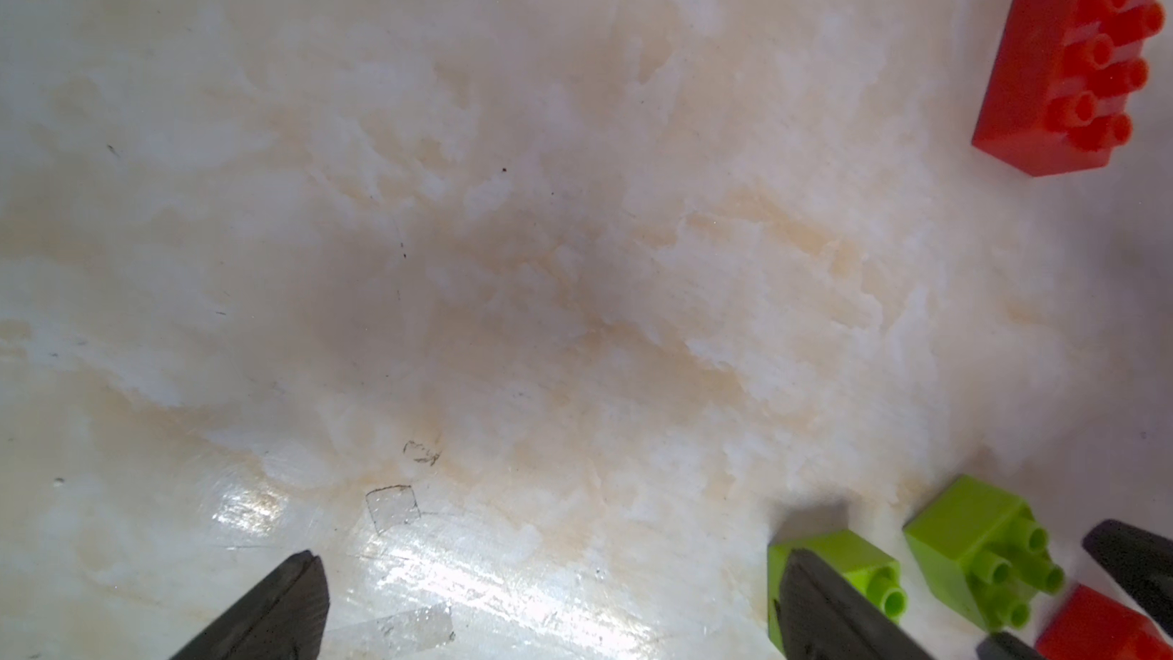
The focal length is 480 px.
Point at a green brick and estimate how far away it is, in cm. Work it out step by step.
Pixel: (979, 539)
Edges: (939, 598), (1032, 514)
Apparent span = √((1032 − 939)² + (598 − 514)²) = 125 px
True span ≈ 3.9 cm
Depth = focal length × true span / apparent span = 480 × 3.9 / 125 = 15.0 cm
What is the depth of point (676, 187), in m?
0.138
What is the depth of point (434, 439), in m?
0.129
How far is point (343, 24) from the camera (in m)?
0.116
